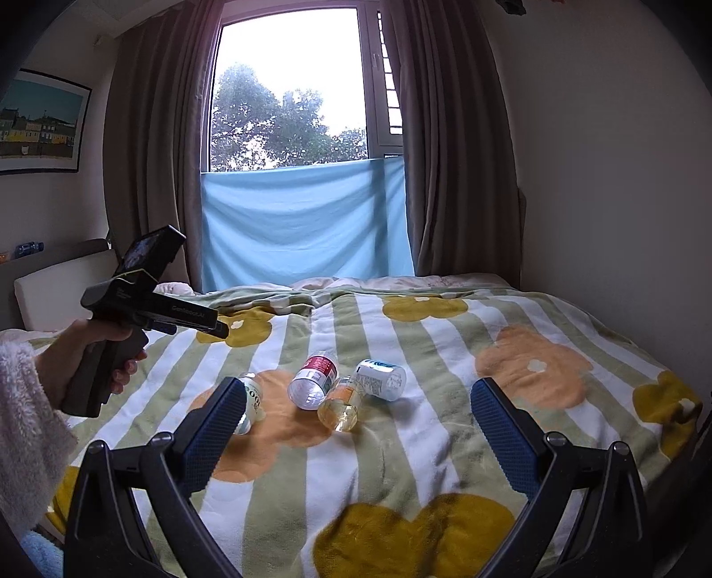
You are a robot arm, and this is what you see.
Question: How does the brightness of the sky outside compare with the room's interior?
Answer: The sky is washed out to white, while the room is much dimmer.

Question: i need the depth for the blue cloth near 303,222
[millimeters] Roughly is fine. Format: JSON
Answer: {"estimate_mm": 1247}

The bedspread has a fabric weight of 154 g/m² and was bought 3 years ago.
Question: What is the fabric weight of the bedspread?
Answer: The bedspread's fabric weight is 154 g/m².

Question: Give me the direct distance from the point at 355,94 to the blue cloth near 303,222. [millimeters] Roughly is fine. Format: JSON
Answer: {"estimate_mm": 749}

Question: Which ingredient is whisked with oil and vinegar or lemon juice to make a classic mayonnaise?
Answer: Egg yolk

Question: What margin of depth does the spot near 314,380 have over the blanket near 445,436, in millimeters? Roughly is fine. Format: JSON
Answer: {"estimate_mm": 65}

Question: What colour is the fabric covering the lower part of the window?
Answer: Light blue

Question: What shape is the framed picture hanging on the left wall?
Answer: Rectangular

